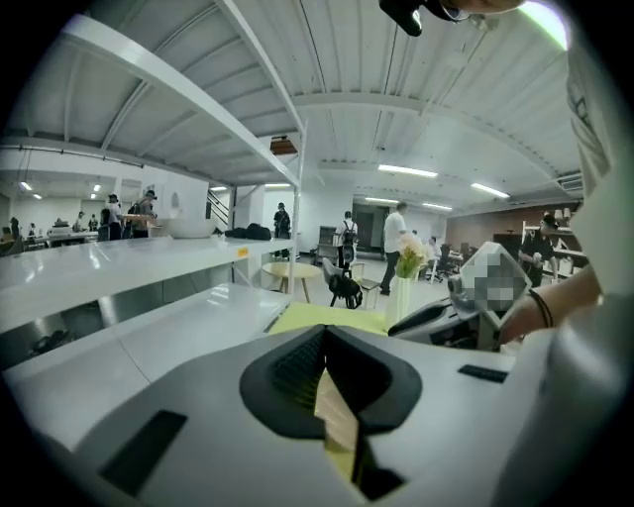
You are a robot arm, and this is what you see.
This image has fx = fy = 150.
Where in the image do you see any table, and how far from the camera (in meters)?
326,317, 0.58 m
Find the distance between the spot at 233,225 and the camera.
1.20 m
